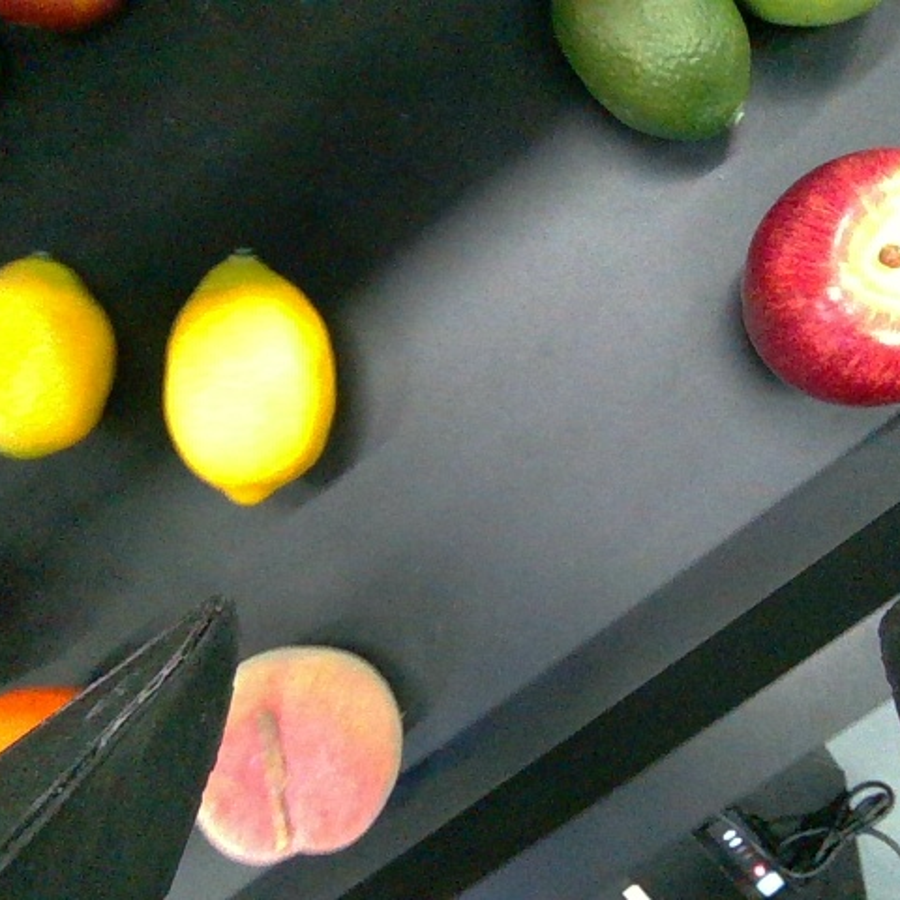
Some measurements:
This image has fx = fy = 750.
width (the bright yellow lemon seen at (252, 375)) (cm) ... 7.4
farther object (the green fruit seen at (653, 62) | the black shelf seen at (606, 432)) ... black shelf
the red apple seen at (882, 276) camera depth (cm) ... 21.8
